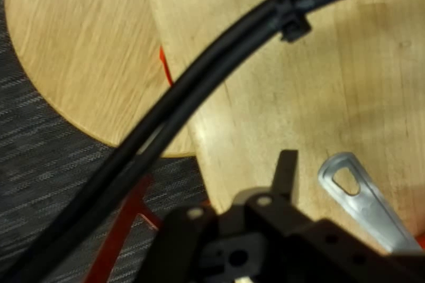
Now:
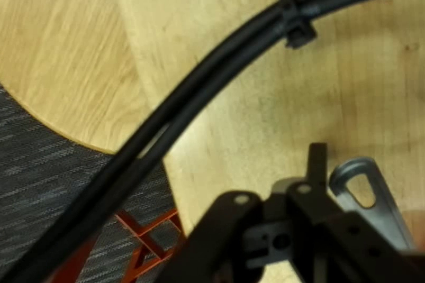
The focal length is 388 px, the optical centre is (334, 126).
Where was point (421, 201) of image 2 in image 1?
[419, 180]
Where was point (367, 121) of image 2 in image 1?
[369, 111]
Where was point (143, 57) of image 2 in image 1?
[175, 62]
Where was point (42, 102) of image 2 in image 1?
[76, 108]
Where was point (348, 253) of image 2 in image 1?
on the gripper
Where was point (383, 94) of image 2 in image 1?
[381, 86]
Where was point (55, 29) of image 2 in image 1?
[86, 40]
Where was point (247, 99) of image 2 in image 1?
[263, 94]
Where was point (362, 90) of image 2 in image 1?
[363, 83]
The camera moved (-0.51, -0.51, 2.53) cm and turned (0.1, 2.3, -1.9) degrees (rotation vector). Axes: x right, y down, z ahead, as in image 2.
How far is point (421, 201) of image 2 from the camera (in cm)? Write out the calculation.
Same point in image 1: (419, 180)
Lens distortion: small
Without the rotation = (419, 180) rotated by (-0.1, -2.3, 1.9) degrees = (401, 183)
Parallax in x = 401 - 421 = -20 px
Pixels from centre = 401 - 334 = 67 px
Depth = (focal length * move right - pixels from centre * move ahead) / parallax = (388 * (-0.51) - 67 * 2.53) / (-20) = (-197.88 - 169.51) / (-20) = -367.39 / (-20) = 18.4 cm
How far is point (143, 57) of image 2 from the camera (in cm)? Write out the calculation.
Same point in image 1: (175, 62)
Lens distortion: small
Without the rotation = (175, 62) rotated by (-0.1, -2.3, 1.9) degrees = (159, 56)
Parallax in x = 159 - 143 = 16 px
Pixels from centre = 159 - 334 = -175 px
Depth = (focal length * move right - pixels from centre * move ahead) / parallax = (388 * (-0.51) - (-175) * 2.53) / 16 = (-197.88 - (-442.75)) / 16 = 244.87 / 16 = 15.3 cm
